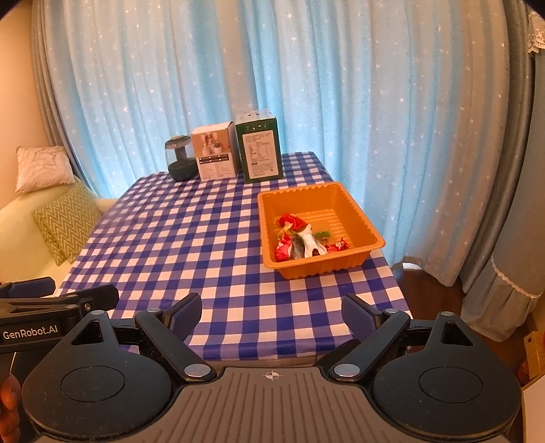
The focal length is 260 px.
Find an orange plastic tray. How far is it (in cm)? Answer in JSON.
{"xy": [326, 207], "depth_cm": 64.4}
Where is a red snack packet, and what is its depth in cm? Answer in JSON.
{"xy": [282, 251], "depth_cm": 47.2}
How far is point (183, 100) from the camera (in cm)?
101.1
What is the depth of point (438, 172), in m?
1.001
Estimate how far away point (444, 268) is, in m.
1.211
